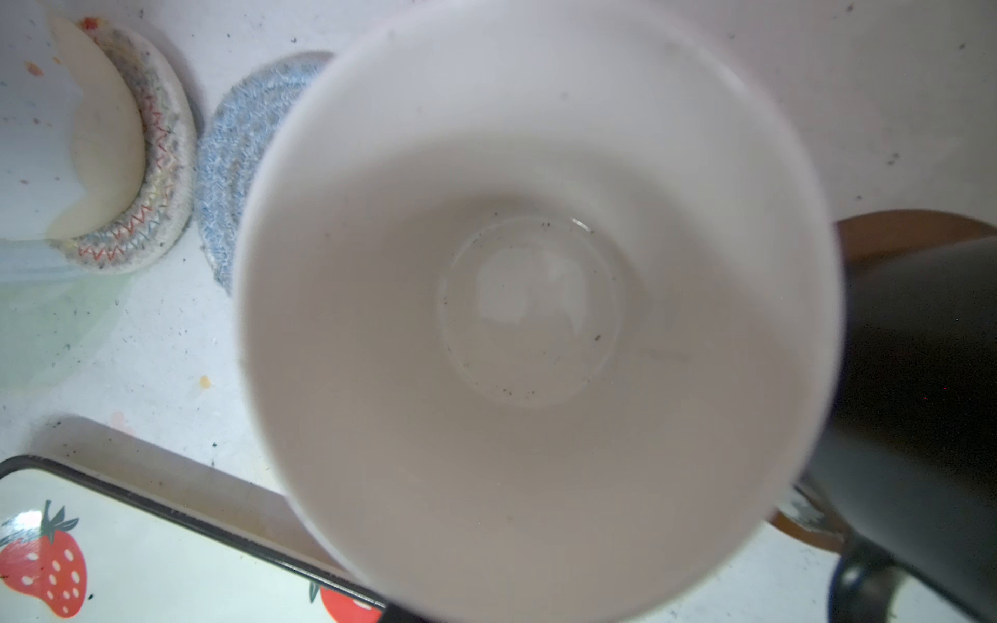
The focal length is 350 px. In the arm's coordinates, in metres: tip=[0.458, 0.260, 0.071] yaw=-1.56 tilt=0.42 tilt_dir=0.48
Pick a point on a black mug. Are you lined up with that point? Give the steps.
Black mug: pixel (901, 468)
Going straight down, the gripper lands at: (509, 443)
Offset right in the picture ≈ 0.085 m
Offset up in the picture ≈ 0.027 m (as if seen from straight overhead; perspective puts the point's pixel below the landing spot)
Picture right, in the arm's axes = (cos(yaw), sin(yaw)) = (cos(-1.56), sin(-1.56)) = (0.011, -1.000)
Picture up, in the arm's axes = (-sin(yaw), cos(yaw)) = (1.000, 0.011)
Move = offset right × picture right + offset up × picture up = 0.085 × (0.011, -1.000) + 0.027 × (1.000, 0.011) = (0.028, -0.085) m
Goal = tip + move = (0.458, 0.260) + (0.028, -0.085) = (0.486, 0.175) m
Length of the move = √(0.028² + (-0.085)²) = 0.089 m
Lined up (within 0.02 m)? 0.089 ≥ 0.02, so no
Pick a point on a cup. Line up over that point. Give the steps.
Cup: pixel (538, 280)
Going straight down, the gripper lands at: (509, 443)
Offset right in the picture ≈ 0.012 m
Offset up in the picture ≈ 0.063 m
Picture right, in the arm's axes = (cos(yaw), sin(yaw)) = (cos(-1.56), sin(-1.56)) = (0.011, -1.000)
Picture up, in the arm's axes = (-sin(yaw), cos(yaw)) = (1.000, 0.011)
Move = offset right × picture right + offset up × picture up = 0.012 × (0.011, -1.000) + 0.063 × (1.000, 0.011) = (0.063, -0.011) m
Goal = tip + move = (0.458, 0.260) + (0.063, -0.011) = (0.521, 0.249) m
Length of the move = √(0.063² + (-0.011)²) = 0.064 m
Lined up already (within 0.02 m)? 0.064 ≥ 0.02, so no
